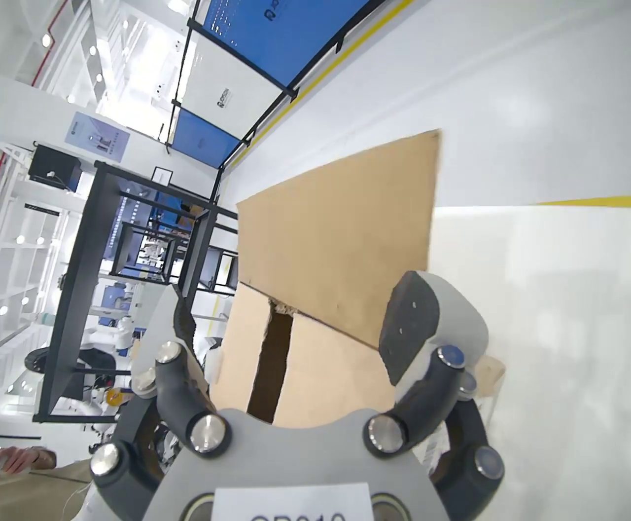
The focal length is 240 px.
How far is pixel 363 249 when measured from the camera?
5.85 inches

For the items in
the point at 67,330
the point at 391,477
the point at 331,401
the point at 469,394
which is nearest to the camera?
the point at 391,477

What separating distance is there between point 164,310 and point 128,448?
1.92 inches

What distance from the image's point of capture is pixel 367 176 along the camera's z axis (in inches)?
5.85

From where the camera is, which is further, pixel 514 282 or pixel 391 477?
pixel 514 282

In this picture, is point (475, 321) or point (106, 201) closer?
point (475, 321)

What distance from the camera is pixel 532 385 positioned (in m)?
0.192

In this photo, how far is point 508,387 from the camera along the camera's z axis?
204 mm

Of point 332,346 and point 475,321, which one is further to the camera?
point 332,346

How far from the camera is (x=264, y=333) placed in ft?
0.879

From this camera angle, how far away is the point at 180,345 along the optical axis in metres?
0.081

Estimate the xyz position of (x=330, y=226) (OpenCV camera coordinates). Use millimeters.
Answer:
(13, -21, 178)

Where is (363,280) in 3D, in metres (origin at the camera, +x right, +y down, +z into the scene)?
(0.032, 0.016, 0.150)

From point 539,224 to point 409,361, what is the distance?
9.04 inches

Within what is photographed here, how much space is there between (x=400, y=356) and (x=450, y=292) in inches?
1.18

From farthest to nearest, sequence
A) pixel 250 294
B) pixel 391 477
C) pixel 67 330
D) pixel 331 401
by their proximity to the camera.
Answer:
pixel 67 330, pixel 250 294, pixel 331 401, pixel 391 477

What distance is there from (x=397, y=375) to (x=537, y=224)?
0.758 ft

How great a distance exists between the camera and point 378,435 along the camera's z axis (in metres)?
0.055

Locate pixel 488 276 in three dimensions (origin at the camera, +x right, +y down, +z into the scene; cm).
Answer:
(18.1, 2.1, 23.9)

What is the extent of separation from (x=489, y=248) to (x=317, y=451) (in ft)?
0.880

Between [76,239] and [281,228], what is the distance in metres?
0.724

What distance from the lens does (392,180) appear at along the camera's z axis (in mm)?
134

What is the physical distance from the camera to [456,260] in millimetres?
268
